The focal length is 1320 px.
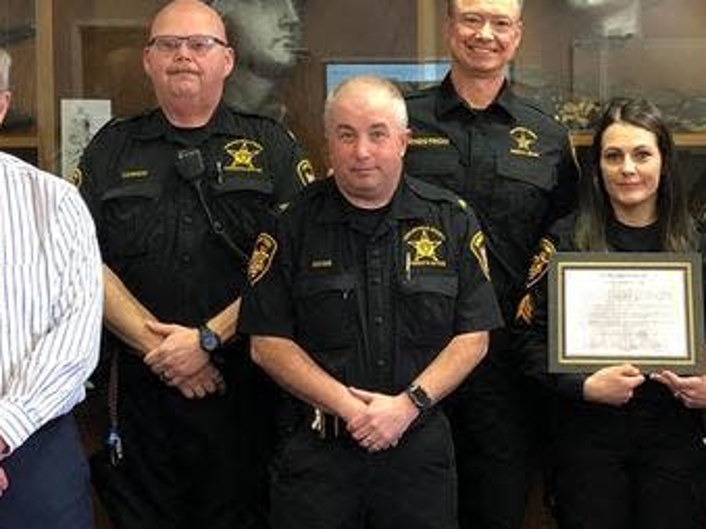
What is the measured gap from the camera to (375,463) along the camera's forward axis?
297cm

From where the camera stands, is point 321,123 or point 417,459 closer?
point 417,459

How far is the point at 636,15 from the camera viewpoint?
145 inches

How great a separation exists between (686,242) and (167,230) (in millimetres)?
1264

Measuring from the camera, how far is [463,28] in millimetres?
3319

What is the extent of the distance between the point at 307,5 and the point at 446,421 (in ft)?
4.38

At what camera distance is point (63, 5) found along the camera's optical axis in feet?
12.4

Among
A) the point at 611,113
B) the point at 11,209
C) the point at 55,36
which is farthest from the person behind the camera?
the point at 55,36

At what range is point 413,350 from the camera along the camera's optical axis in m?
2.99

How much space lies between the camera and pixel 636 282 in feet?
10.1

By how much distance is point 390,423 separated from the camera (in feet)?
9.55

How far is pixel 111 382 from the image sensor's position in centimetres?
338

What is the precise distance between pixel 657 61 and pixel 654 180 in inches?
26.3

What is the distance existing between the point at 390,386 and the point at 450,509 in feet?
1.05

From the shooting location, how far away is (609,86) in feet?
12.1

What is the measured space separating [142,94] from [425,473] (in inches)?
57.5

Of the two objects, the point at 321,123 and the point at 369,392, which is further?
the point at 321,123

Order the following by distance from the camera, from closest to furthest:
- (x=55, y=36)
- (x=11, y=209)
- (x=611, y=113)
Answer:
(x=11, y=209)
(x=611, y=113)
(x=55, y=36)

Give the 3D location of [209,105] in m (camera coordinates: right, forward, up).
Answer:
(-0.36, 3.34, 0.40)

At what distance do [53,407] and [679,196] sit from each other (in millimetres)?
1549

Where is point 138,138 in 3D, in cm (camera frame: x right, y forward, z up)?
(-54, 337, 32)

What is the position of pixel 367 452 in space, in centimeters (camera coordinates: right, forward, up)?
(3, 297, -42)

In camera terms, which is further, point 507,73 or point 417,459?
point 507,73
